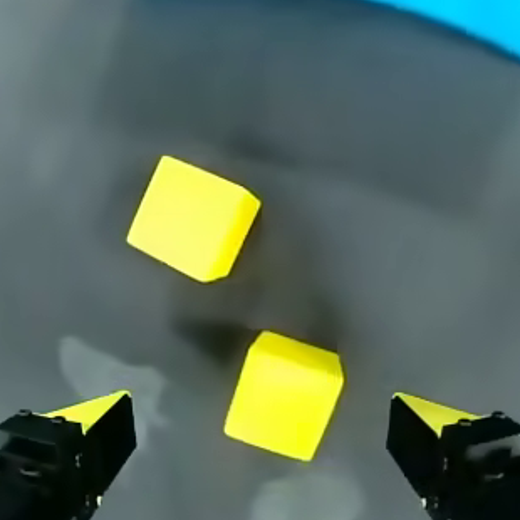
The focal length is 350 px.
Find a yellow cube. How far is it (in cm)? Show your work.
Position in the image: (193, 220)
Edge pixels: (171, 266), (213, 175)
Size in the image = √((213 − 171)² + (266 − 175)²) = 100 px
True size ≈ 3.0 cm
Distance from the camera = focal length × true size / size in the image = 350 × 3.0 / 100 = 10.5 cm
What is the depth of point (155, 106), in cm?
13.7
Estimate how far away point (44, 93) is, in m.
0.15
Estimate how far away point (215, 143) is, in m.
0.13
